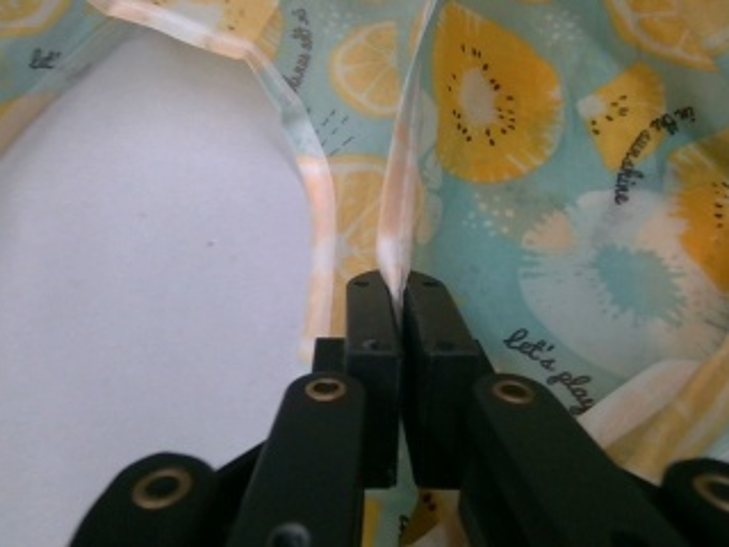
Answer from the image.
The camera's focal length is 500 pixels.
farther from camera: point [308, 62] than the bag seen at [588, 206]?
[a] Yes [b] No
[a]
